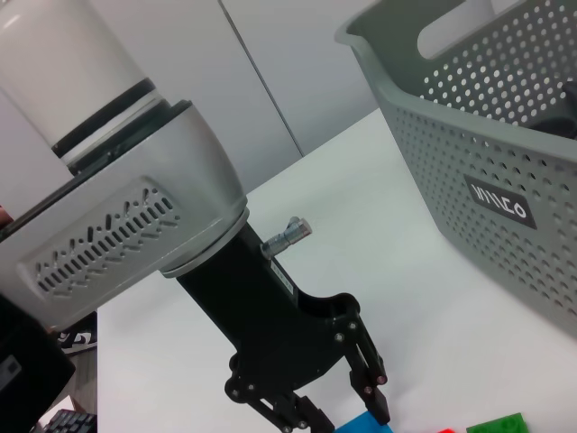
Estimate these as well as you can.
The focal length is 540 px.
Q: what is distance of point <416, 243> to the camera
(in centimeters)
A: 48.5cm
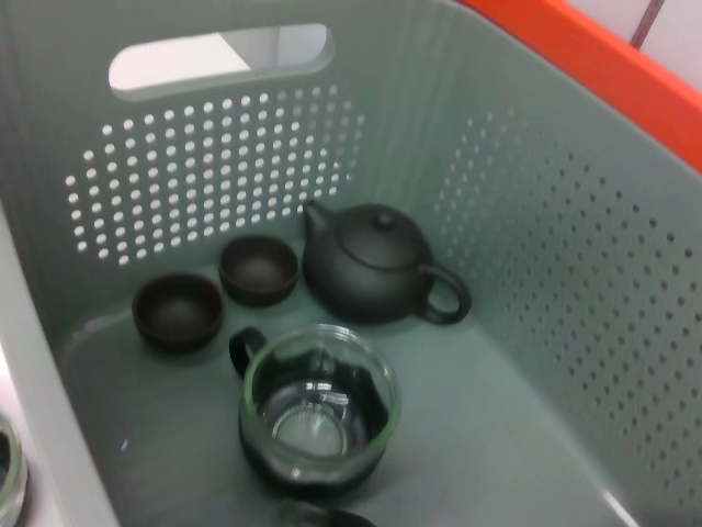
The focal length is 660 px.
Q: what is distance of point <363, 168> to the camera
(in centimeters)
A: 42.1cm
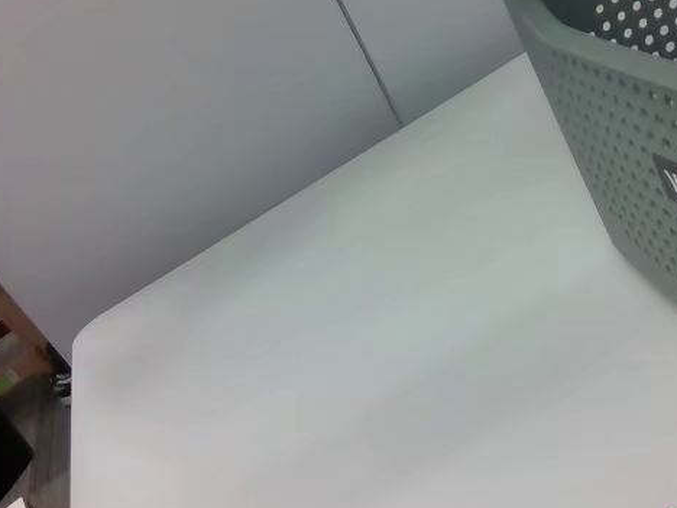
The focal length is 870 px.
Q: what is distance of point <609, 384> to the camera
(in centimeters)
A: 40.7cm
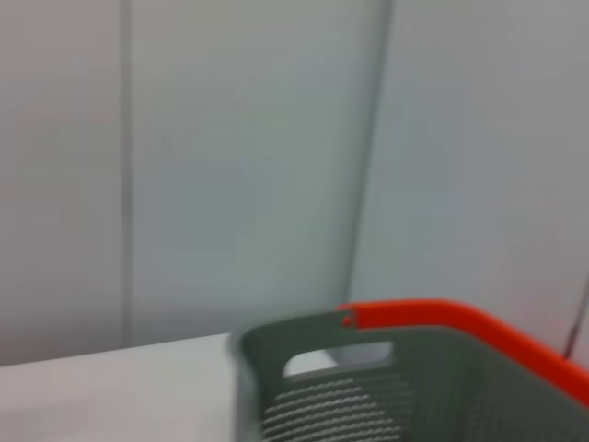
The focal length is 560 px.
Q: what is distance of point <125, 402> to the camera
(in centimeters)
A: 61.8cm
